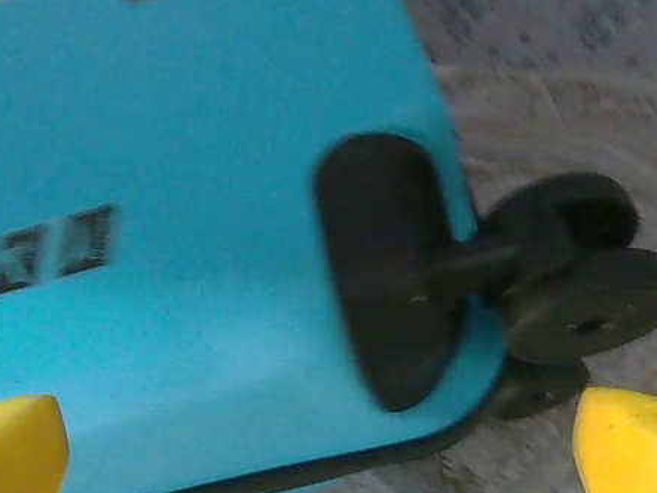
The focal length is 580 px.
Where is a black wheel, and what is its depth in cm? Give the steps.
Position in the image: (595, 207)
Edges: (515, 191), (638, 222)
Span in pixels = sqrt((638 - 515)**2 + (222 - 191)**2) = 127 px
Physical span ~ 4.4 cm
Distance from the camera = focal length * physical span / span in pixels = 580 * 4.4 / 127 = 20.1 cm
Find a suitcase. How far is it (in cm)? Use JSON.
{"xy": [155, 192], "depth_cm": 20.9}
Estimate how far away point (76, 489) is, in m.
0.212
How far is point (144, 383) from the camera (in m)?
0.180
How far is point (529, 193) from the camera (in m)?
0.189
